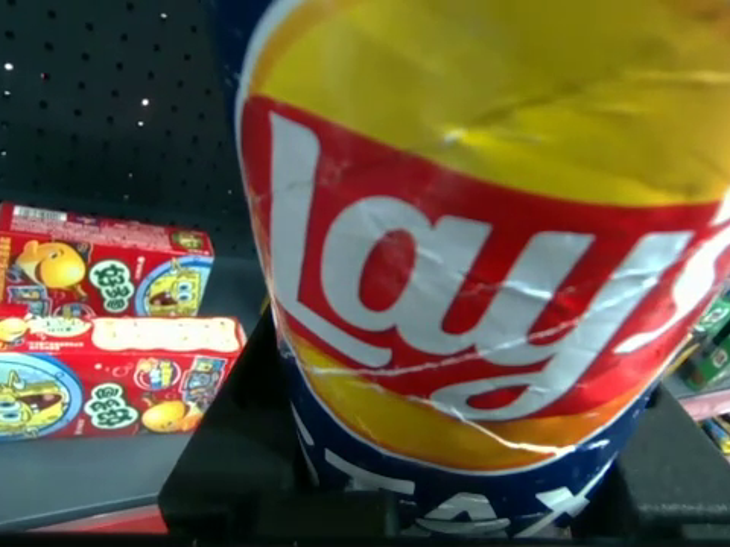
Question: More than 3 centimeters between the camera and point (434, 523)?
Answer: yes

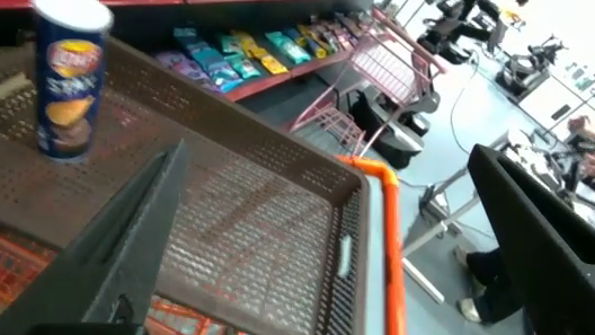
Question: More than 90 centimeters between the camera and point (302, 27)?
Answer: yes

